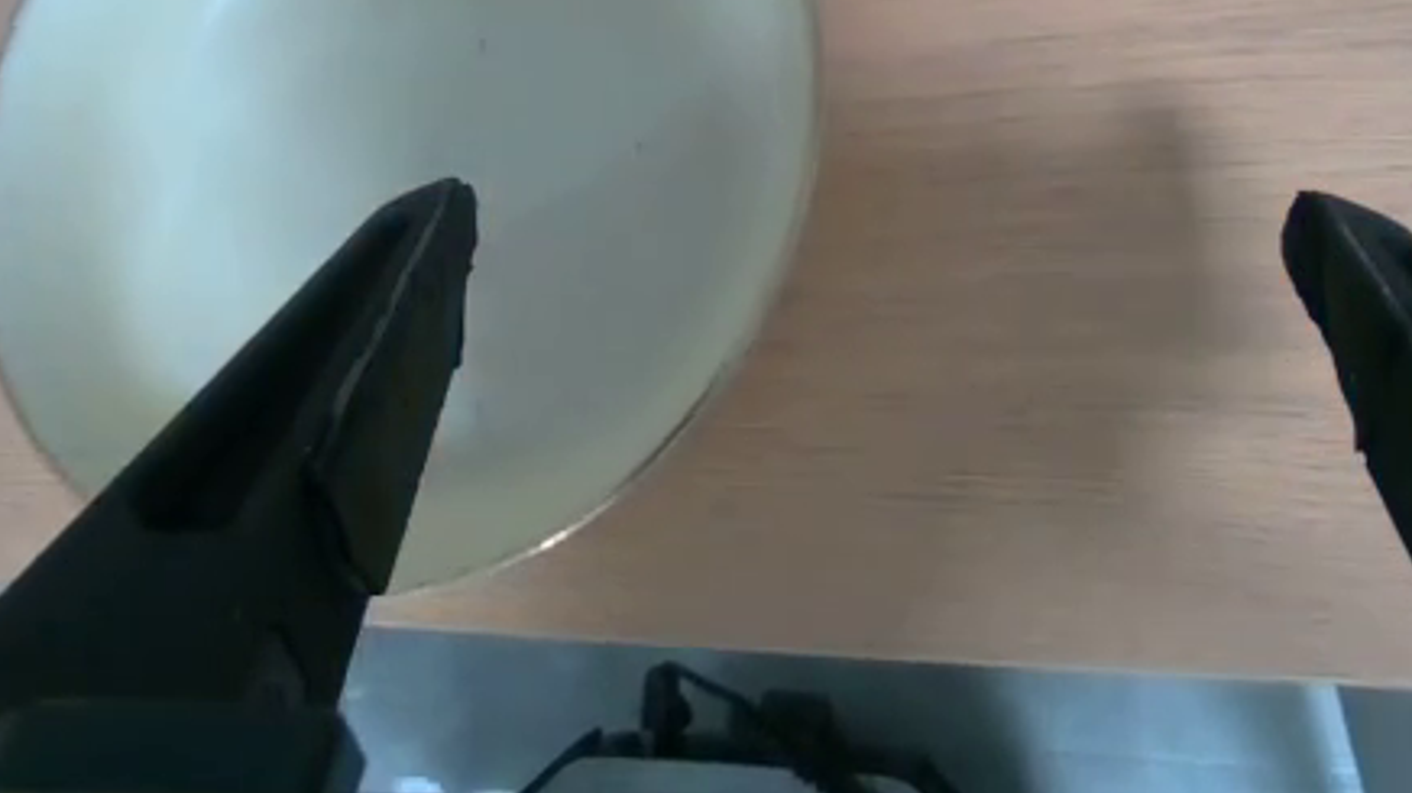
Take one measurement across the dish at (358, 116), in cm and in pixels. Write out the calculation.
Physical size ≈ 13.5 cm
Opposite edges: (20, 10), (792, 253)
Size in the image = √((792 - 20)² + (253 - 10)²) = 809 px
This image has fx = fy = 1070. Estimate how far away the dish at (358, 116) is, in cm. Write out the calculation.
Distance = focal length × physical size / size in the image = 1070 × 13.5 / 809 = 17.9 cm
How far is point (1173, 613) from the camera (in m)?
0.144
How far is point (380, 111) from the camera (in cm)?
19.2
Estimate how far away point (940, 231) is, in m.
0.166
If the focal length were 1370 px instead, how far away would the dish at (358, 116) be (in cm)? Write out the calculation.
Distance = focal length × physical size / size in the image = 1370 × 13.5 / 809 = 22.9 cm
